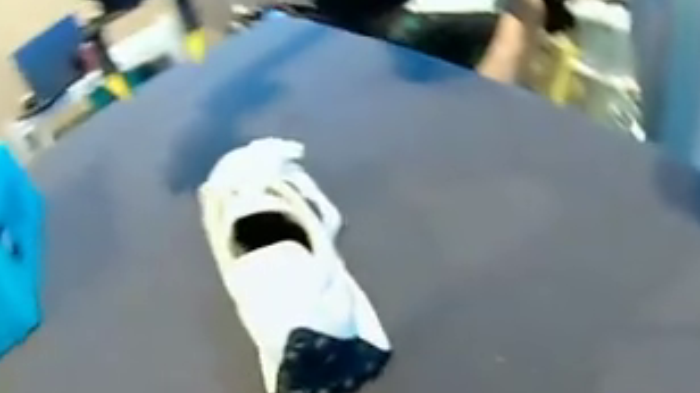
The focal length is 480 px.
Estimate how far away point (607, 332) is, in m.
0.310
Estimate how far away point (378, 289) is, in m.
0.381
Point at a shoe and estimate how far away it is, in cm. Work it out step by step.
Pixel: (269, 219)
Edges: (231, 295), (337, 254)
Size in the image = √((337 - 231)² + (295 - 254)²) = 114 px
Physical size ≈ 7.5 cm
Depth = focal length · physical size / size in the image = 480 · 7.5 / 114 = 31.6 cm
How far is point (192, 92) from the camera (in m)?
0.814
